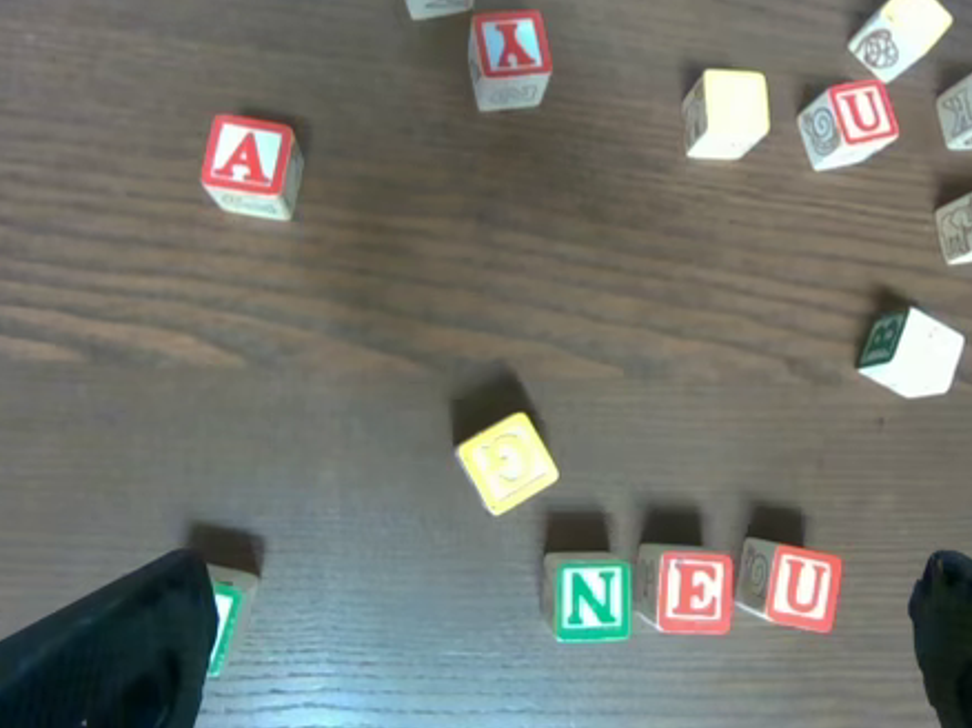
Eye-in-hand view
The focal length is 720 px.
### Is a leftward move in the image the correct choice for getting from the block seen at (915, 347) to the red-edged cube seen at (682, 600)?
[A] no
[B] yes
[B]

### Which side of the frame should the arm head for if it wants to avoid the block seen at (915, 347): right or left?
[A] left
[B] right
[A]

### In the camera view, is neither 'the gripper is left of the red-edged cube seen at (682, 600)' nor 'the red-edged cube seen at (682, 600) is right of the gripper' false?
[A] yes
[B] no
[A]

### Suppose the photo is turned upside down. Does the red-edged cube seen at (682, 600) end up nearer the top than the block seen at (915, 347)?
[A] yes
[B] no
[A]

